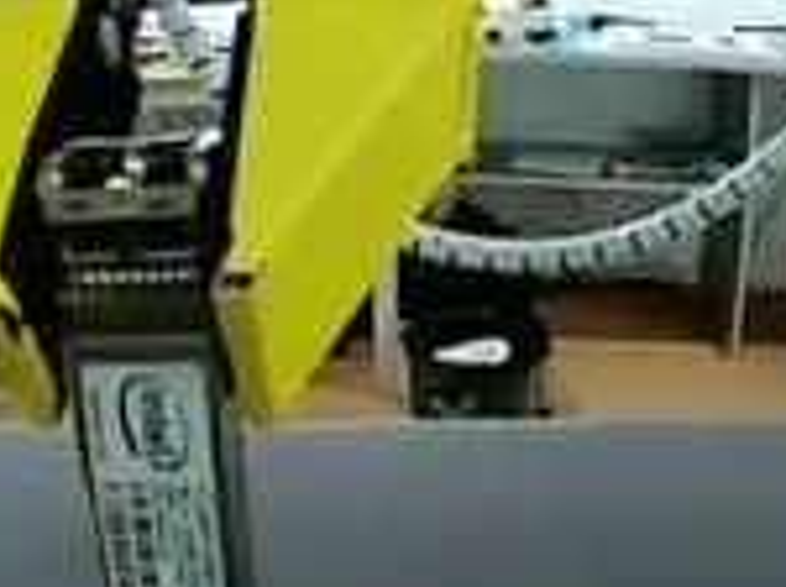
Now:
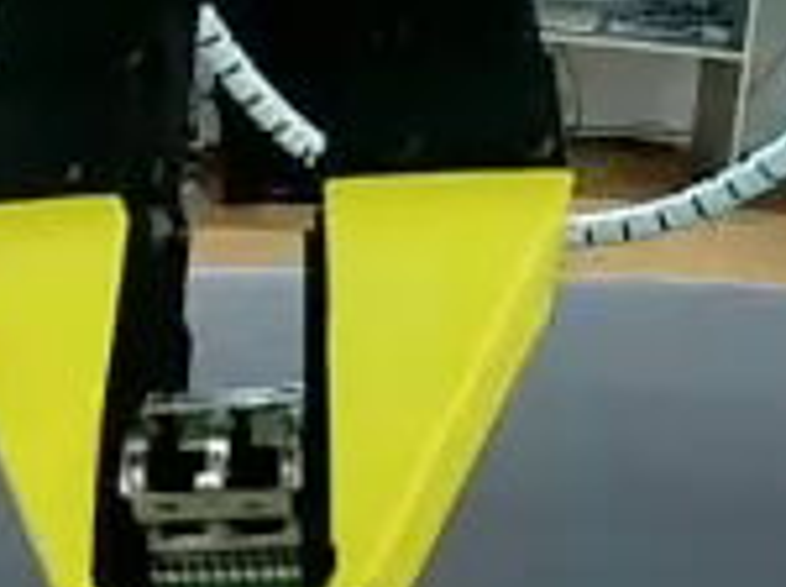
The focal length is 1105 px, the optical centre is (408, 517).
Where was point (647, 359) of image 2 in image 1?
[649, 489]
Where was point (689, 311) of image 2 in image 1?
[689, 442]
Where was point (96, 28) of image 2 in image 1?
moved
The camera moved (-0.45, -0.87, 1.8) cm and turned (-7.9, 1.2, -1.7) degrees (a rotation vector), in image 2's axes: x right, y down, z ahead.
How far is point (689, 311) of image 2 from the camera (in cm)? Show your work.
Match in image 1: (689, 442)
Lens distortion: too large to triangulate
Depth ≈ 55.0 cm
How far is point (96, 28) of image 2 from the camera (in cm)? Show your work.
Match in image 1: it moved, so can't triangulate
Depth ≈ 10.8 cm
